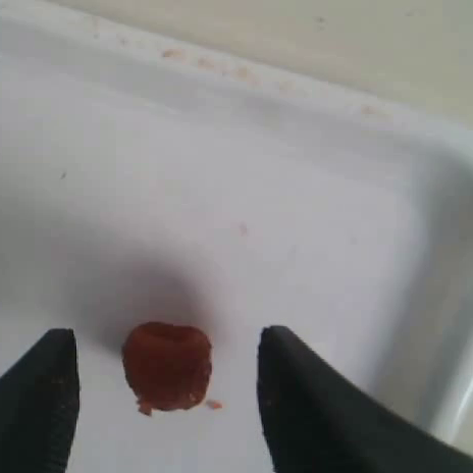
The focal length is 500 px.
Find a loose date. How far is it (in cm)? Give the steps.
Location: (166, 364)
Edge pixels: (161, 322), (177, 410)
Size in pixels = sqrt((177 - 161)^2 + (410 - 322)^2) = 89 px
Real size ≈ 2.3 cm
Distance = focal length * real size / size in pixels = 500 * 2.3 / 89 = 12.9 cm
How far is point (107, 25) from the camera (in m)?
0.131
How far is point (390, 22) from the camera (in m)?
0.125
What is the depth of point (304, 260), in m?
0.135
